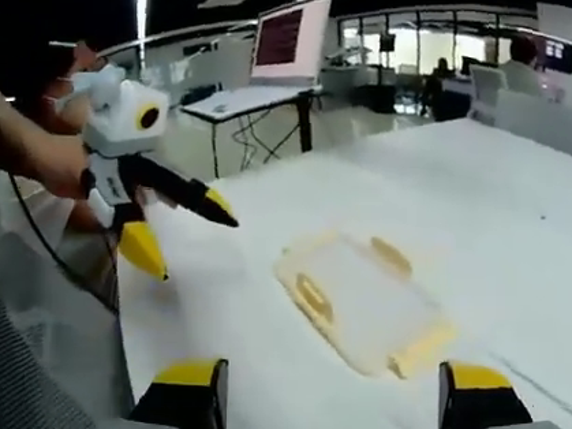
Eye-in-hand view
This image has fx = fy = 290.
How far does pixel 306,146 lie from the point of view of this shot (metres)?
Around 0.872 metres.
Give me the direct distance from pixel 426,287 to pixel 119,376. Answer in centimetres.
Around 33.5 centimetres.
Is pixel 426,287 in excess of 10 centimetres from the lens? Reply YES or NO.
YES.
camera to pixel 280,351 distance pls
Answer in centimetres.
Around 23.2 centimetres.
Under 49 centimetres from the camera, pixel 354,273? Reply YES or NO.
YES.
